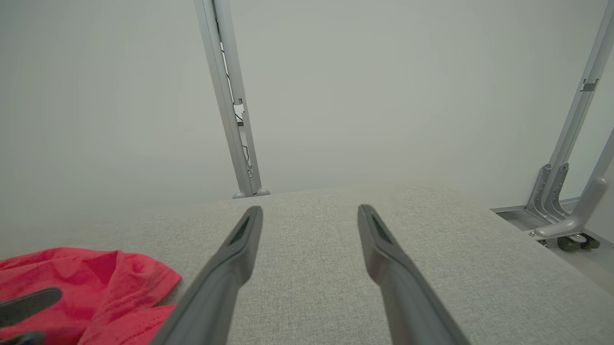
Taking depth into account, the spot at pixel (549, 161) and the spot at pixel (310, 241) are 952 mm apart.
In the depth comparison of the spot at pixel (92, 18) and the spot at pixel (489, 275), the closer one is the spot at pixel (489, 275).
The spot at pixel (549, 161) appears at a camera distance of 759 mm.
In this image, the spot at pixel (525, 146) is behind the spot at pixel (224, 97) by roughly 120 mm.
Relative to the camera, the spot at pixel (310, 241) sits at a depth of 290 mm.
